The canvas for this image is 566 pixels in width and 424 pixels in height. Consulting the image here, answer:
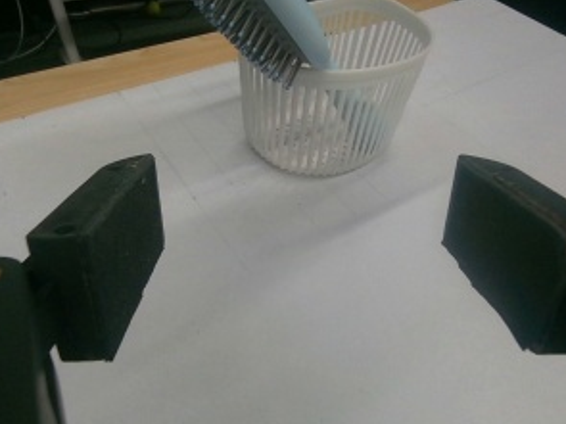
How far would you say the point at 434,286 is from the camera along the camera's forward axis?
0.26 meters

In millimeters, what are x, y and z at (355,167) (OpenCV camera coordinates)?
(57, -35, 325)

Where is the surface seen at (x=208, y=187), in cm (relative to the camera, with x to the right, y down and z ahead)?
(-5.5, -1.8, 30.5)

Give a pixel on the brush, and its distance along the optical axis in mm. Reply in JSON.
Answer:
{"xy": [261, 18], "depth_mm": 201}

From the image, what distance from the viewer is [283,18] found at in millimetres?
201

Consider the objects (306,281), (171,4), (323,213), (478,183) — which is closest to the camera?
(478,183)

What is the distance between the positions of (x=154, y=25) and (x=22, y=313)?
2.06 m

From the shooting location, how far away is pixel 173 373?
0.708ft

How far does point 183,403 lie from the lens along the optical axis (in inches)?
8.13

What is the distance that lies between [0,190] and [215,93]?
0.19 m

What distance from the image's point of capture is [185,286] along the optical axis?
250 mm

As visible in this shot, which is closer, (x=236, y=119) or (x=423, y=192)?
(x=423, y=192)

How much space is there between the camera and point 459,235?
103 millimetres

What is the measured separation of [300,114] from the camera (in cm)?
27.7

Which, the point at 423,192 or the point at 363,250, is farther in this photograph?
the point at 423,192

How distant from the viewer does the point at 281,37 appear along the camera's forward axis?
21.3 centimetres

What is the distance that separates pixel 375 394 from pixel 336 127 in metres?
0.17

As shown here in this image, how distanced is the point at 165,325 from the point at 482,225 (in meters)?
0.19
